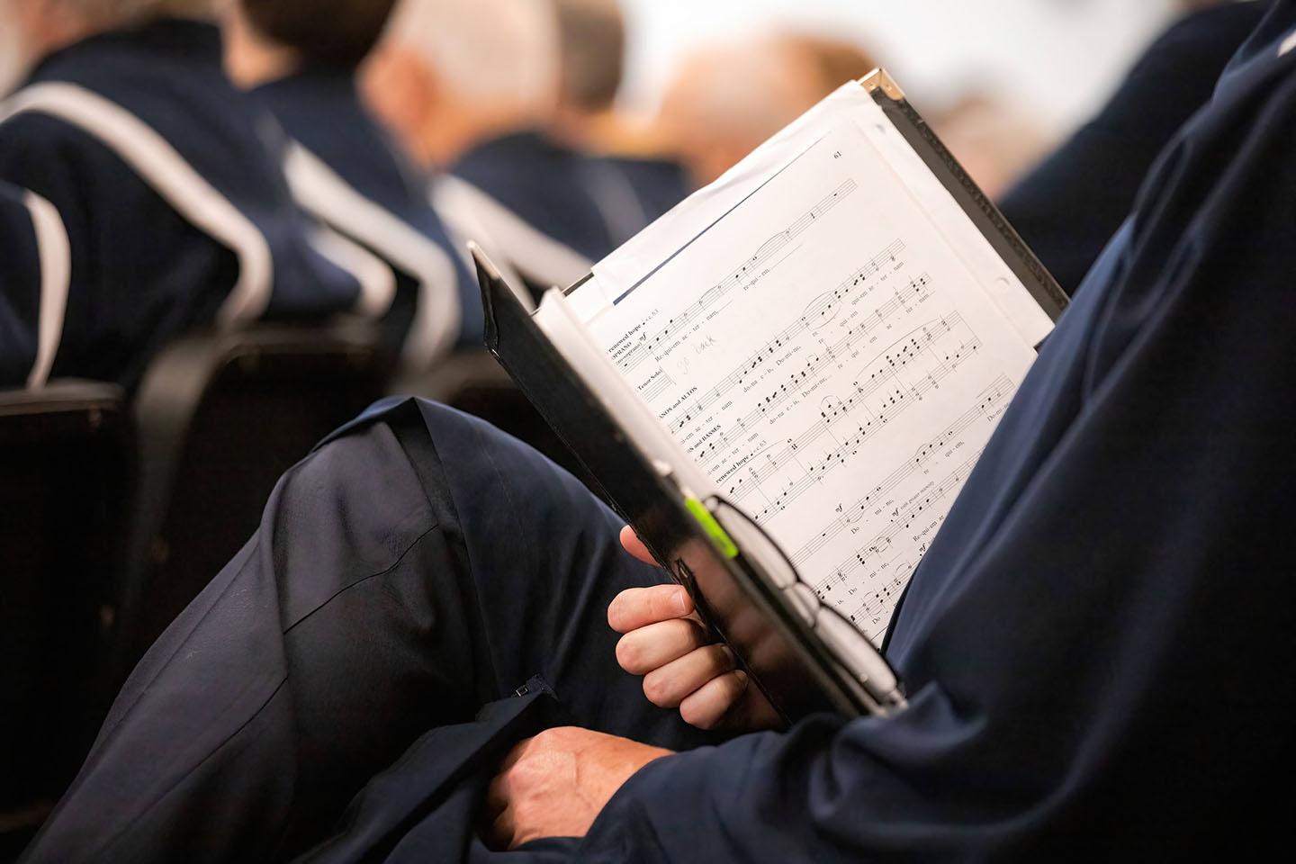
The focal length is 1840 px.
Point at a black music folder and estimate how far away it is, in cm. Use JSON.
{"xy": [795, 381], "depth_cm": 106.6}
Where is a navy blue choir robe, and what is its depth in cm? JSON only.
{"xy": [391, 191], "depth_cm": 216.6}
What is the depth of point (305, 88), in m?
2.083
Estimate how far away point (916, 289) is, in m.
1.092
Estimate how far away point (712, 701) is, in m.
1.038
